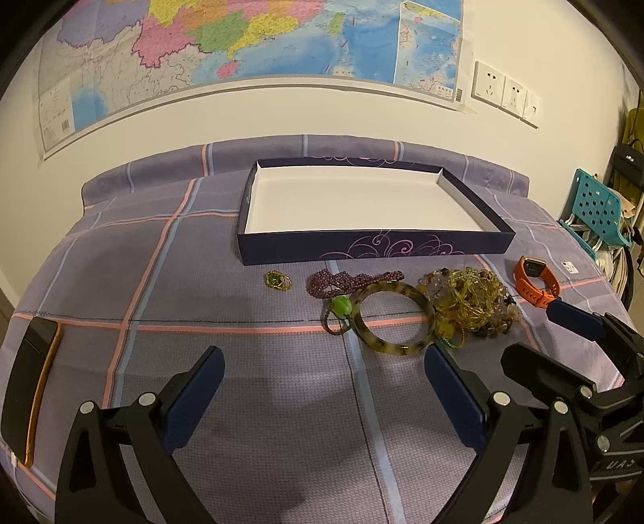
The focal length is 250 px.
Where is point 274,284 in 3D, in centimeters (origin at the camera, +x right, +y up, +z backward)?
(-3.7, -0.5, -18.8)

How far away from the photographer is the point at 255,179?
0.977 ft

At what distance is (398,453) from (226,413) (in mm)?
99

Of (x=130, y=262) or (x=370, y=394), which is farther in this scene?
(x=130, y=262)

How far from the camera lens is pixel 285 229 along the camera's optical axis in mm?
242

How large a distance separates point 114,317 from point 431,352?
22.8 cm

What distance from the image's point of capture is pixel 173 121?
311 mm

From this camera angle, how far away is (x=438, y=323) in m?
0.16

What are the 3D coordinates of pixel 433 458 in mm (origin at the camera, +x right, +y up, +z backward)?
(63, -102, -102)

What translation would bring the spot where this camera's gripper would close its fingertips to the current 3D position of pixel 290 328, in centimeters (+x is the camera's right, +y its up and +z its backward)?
(-2.1, 0.1, -3.3)

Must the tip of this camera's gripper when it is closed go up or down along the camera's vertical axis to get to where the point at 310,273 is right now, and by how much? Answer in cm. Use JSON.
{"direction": "up", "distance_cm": 3.8}

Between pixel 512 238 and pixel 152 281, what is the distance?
38.1 cm

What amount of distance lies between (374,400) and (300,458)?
0.05m

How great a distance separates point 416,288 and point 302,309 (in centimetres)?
9.5

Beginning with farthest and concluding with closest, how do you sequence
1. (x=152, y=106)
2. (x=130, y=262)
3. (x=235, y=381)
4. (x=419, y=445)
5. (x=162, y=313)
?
(x=152, y=106)
(x=130, y=262)
(x=162, y=313)
(x=235, y=381)
(x=419, y=445)

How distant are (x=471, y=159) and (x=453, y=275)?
41.3cm

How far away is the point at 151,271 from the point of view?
189mm

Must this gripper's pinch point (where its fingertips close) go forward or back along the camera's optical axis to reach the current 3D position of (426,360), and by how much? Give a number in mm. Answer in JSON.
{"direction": "back", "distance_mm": 25}

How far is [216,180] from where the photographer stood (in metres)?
0.32

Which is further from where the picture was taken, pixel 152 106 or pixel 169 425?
pixel 152 106

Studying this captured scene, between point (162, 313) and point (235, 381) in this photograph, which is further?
point (162, 313)

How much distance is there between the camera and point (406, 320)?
0.566 ft

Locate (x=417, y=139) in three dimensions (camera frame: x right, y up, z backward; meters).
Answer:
(0.184, 0.271, -0.401)

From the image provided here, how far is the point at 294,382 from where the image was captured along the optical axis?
13.6 cm

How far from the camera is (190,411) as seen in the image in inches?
2.67

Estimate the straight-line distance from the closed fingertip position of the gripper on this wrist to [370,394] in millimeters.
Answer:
44

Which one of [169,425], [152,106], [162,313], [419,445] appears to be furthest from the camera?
[152,106]
